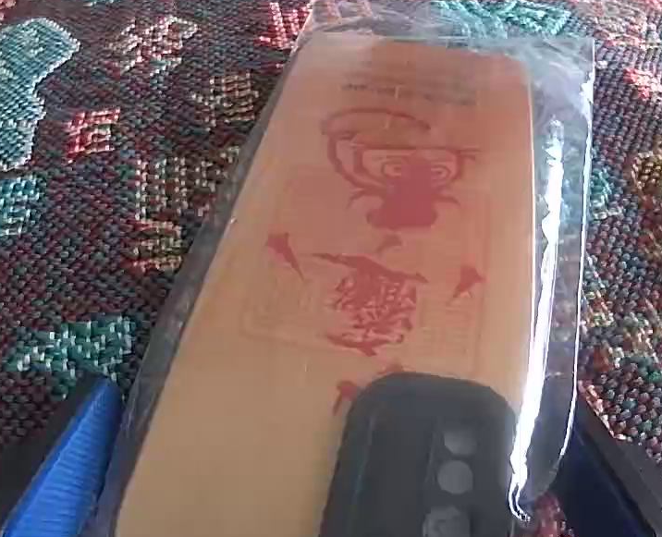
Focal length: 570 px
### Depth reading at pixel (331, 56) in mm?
151

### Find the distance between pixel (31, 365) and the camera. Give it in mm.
121

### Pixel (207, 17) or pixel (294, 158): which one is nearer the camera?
pixel (294, 158)

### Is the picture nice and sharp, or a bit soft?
It's a bit soft, with the fine printed details blurred.

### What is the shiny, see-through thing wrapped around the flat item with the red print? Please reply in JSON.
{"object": "clear plastic sleeve"}

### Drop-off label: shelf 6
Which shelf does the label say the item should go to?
Shelf 6

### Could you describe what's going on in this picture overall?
A flat orange-tan item with a red printed design, in a clear plastic sleeve, rests on a dark patterned woven fabric. A black rounded object with a row of grey circles overlaps its lower part. Dark shapes with blue surfaces, probably the gripper's fingers, show at the bottom left and right.

